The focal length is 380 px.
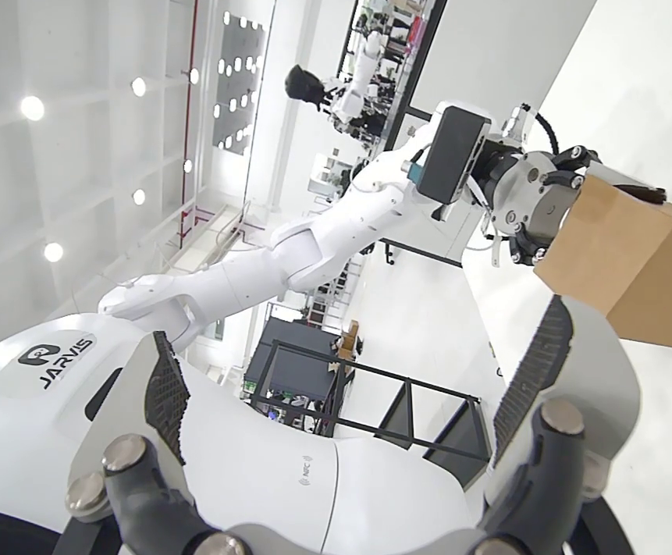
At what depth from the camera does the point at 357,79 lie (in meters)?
1.975

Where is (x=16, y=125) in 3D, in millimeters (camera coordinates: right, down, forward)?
(-3137, -1497, 3869)

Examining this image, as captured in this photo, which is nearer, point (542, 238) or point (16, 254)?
point (542, 238)

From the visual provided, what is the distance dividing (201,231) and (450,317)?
5.121m

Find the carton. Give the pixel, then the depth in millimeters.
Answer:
[652,267], 196 millimeters

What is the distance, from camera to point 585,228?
244 millimetres

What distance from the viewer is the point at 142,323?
1.856 feet

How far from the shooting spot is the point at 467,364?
217.5 centimetres

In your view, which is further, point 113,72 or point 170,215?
point 170,215

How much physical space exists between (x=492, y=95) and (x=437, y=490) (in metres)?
0.851

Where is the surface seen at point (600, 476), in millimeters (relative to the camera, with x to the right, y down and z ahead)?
(54, 41, 67)

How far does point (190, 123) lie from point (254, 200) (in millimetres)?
1518

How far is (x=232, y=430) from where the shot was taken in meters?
0.449

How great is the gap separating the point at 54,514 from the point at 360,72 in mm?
2102

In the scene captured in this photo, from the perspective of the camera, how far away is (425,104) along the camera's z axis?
916 mm

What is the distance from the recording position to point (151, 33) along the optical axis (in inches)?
205.94

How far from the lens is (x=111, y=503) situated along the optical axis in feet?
0.230
